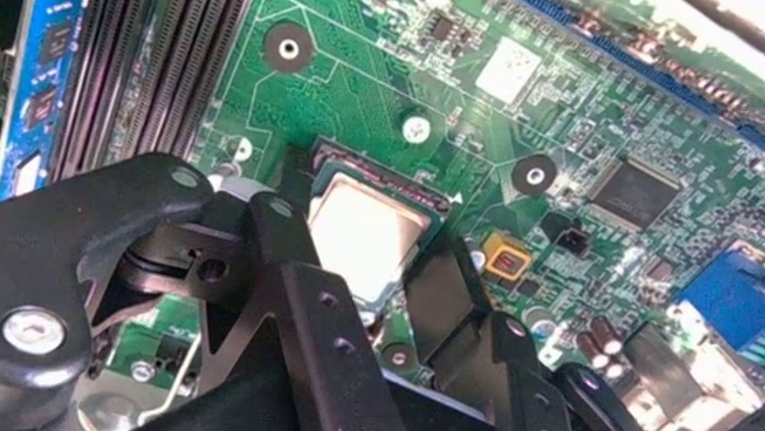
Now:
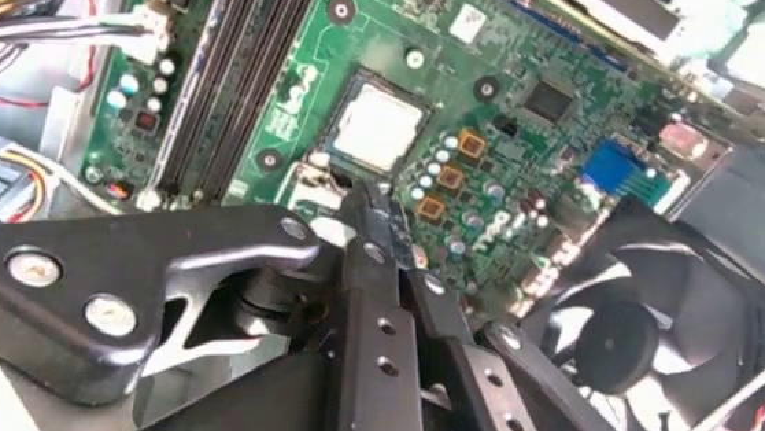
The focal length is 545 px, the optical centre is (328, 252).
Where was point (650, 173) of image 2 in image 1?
out of view
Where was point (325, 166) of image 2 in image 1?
hidden
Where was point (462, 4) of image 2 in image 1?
[499, 39]
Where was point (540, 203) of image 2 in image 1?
[613, 346]
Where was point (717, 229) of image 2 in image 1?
out of view
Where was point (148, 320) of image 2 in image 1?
on the gripper
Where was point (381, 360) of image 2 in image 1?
on the gripper
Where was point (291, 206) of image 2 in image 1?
hidden
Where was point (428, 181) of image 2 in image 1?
hidden
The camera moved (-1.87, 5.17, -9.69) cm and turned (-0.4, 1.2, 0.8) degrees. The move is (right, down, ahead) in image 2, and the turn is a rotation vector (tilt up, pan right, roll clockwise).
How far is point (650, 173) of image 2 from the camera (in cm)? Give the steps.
Same point in image 1: out of view, so can't triangulate
Depth by eye ≈ 25.3 cm
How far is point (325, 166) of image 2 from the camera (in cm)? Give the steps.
Same point in image 1: hidden, so can't triangulate
Depth by eye ≈ 26.4 cm
